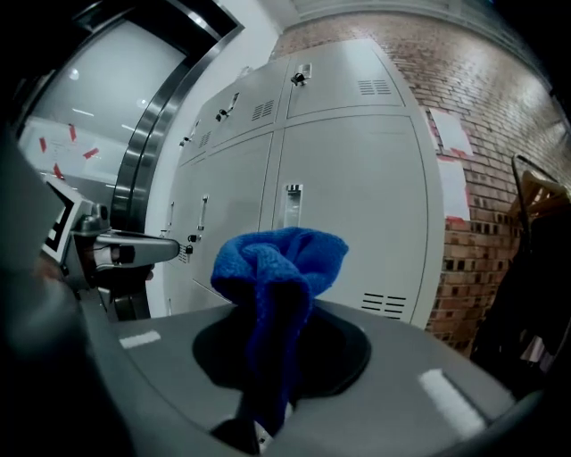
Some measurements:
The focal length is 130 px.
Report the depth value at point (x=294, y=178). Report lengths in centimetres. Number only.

24.5

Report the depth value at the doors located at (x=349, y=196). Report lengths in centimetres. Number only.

20.0

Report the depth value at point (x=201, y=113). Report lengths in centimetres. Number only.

53.4

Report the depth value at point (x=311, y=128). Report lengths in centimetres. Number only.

23.9

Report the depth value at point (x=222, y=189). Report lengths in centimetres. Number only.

33.7

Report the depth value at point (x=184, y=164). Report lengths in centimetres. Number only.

49.9

